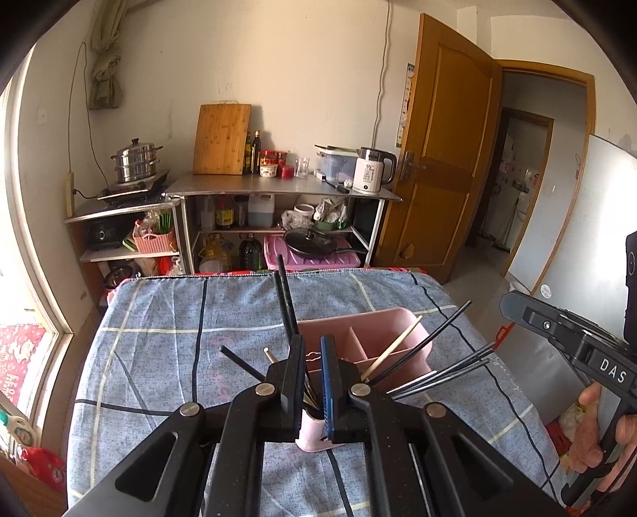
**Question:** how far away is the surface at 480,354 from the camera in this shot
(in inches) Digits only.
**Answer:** 5.9

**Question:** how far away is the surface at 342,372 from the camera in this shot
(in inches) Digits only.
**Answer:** 3.6

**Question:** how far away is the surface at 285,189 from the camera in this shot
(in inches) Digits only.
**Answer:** 43.7

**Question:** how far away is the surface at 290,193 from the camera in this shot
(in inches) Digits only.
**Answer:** 42.7

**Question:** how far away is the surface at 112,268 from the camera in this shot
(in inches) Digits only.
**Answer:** 44.9

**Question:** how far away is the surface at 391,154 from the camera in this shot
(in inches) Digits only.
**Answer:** 42.7

